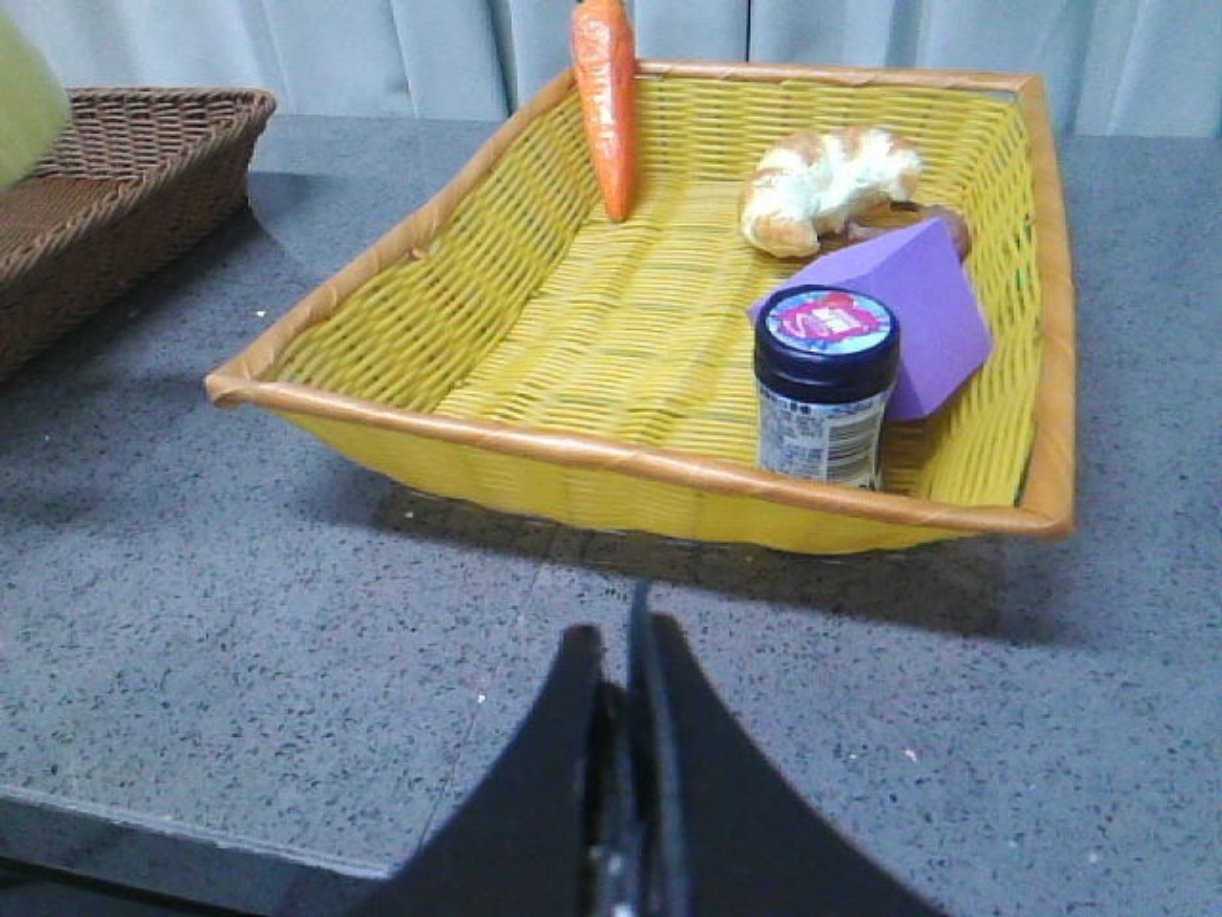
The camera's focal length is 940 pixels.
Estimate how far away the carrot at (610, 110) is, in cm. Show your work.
Physical size ≈ 3.0 cm
Edges: (583, 110), (632, 110)
Size in the image = 632 − 583 = 49 px
Distance = focal length × physical size / size in the image = 940 × 3.0 / 49 = 57.6 cm
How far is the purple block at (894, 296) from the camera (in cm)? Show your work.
Physical size ≈ 6.9 cm
Edges: (850, 247), (968, 377)
Size in the image = √((968 − 850)² + (377 − 247)²) = 176 px
Distance = focal length × physical size / size in the image = 940 × 6.9 / 176 = 36.9 cm
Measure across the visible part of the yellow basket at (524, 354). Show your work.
Physical size ≈ 30.1 cm
Edges: (311, 292), (1072, 319)
Size in the image = √((1072 − 311)² + (319 − 292)²) = 761 px
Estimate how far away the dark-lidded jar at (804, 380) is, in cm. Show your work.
Physical size ≈ 4.4 cm
Edges: (755, 373), (889, 394)
Size in the image = √((889 − 755)² + (394 − 373)²) = 136 px
Distance = focal length × physical size / size in the image = 940 × 4.4 / 136 = 30.4 cm
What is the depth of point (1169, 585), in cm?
33.0
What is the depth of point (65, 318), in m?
0.50
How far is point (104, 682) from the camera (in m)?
0.32
